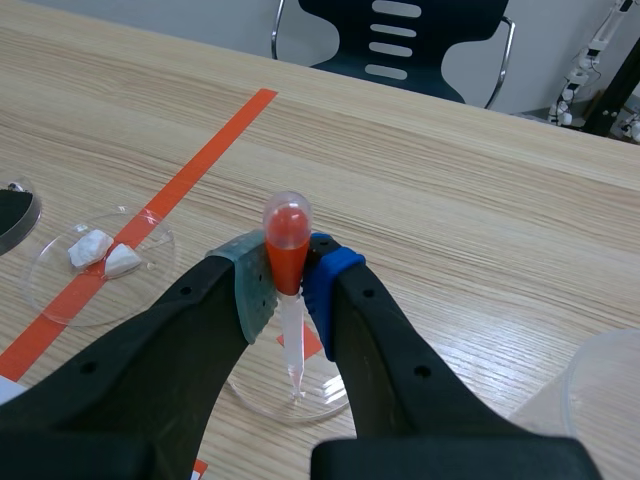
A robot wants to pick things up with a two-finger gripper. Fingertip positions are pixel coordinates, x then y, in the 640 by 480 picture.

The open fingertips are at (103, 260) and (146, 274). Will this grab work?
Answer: No

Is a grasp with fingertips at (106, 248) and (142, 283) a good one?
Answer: No

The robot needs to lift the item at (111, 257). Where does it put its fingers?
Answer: [[108, 292], [138, 240]]

